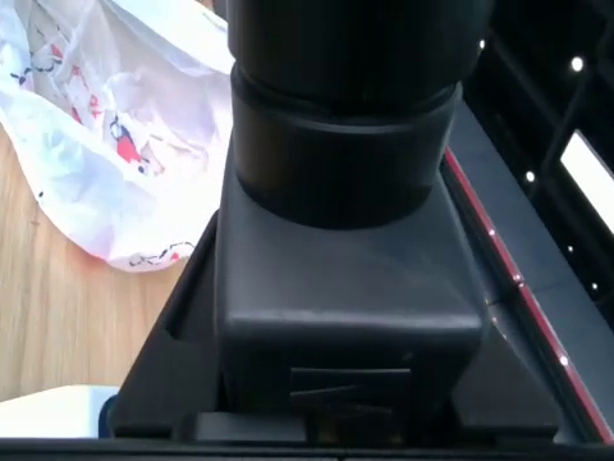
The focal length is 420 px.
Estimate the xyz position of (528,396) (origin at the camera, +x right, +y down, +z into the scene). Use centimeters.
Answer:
(3.8, 2.8, 7.3)

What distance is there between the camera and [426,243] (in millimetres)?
70

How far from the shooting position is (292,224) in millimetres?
70

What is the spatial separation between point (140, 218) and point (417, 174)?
0.240 metres

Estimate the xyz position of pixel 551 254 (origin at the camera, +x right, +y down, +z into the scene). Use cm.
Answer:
(121.2, 11.8, 214.4)

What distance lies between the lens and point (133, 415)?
66 millimetres

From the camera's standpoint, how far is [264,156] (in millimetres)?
65

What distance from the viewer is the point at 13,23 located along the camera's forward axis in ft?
0.789

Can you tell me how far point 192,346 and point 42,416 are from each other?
93 mm

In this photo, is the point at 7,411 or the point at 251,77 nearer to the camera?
the point at 251,77

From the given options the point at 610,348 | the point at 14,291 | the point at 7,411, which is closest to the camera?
the point at 7,411

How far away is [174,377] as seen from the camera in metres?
0.072

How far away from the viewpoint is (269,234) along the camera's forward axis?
0.222 ft

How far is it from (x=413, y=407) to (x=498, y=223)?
7.472 ft

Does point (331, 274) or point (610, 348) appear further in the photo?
point (610, 348)

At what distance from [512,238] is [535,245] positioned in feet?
0.406

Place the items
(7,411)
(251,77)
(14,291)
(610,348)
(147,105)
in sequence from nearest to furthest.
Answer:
(251,77), (7,411), (14,291), (147,105), (610,348)

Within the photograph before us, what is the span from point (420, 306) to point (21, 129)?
0.230m

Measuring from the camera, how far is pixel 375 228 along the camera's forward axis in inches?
2.77

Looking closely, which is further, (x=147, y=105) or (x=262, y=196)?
(x=147, y=105)

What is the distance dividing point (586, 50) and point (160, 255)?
4.470 metres

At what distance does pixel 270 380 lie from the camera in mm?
63

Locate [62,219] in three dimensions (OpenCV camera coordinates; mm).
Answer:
(-138, -6, 227)
